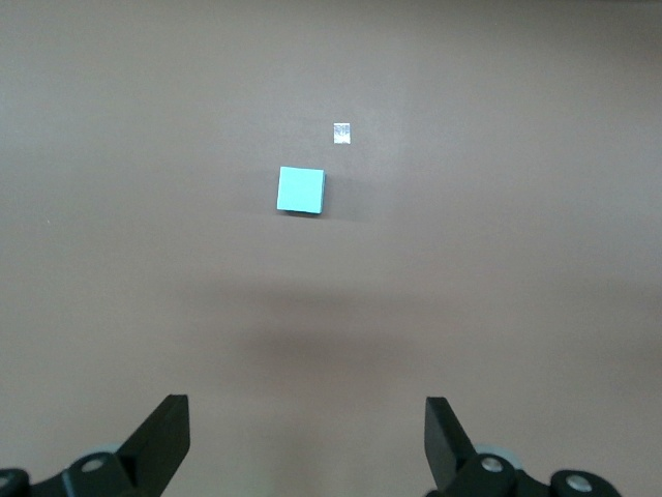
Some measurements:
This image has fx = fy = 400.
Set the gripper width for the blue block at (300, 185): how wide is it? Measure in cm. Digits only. 6.2
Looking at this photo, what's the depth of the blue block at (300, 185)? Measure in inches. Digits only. 22.0
